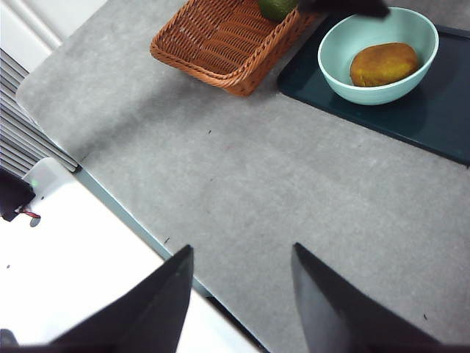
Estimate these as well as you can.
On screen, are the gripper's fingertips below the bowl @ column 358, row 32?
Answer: Yes
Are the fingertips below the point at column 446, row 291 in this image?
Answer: No
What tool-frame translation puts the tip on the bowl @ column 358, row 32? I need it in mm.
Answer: Right by 139 millimetres, up by 87 millimetres and forward by 327 millimetres
